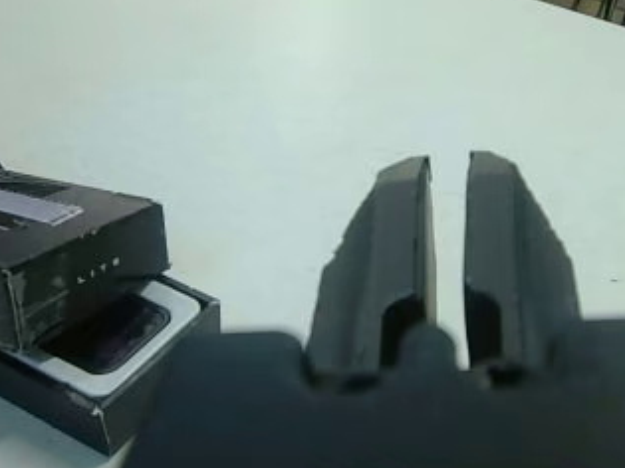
Estimate the extra distance from the camera to the spot at (189, 246) compared with the spot @ (92, 367).
=> Along the viewing axis, the spot at (189, 246) lies beyond the spot @ (92, 367) by 2.9 in.
If you measured straight from the lid @ (0, 248) to the spot @ (92, 367) with a ruler, what would you get?
=> Measured in 3D, the distance from the lid @ (0, 248) to the spot @ (92, 367) is 1.6 in.
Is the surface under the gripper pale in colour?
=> Yes, it is pale.
What's farther from the viewpoint: the lid @ (0, 248) or the spot at (110, 119)?
=> From the camera's viewpoint, the farther of the lid @ (0, 248) and the spot at (110, 119) is the spot at (110, 119).
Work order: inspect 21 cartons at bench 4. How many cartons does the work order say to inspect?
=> 21 cartons
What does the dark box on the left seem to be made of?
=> It seems to be made of cardboard.
depth of the spot at (76, 254)
=> From where the picture was taken, the spot at (76, 254) is about 7.2 in away.
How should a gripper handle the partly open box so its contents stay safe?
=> Grip it gently and keep it level so that nothing slides out.
